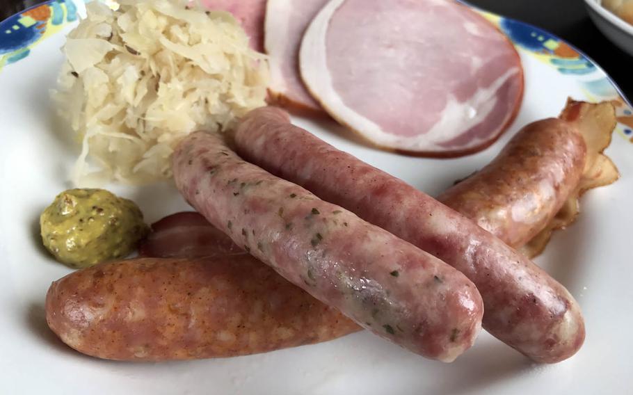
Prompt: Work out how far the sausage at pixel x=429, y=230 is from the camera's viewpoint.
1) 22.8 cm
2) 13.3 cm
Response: 1

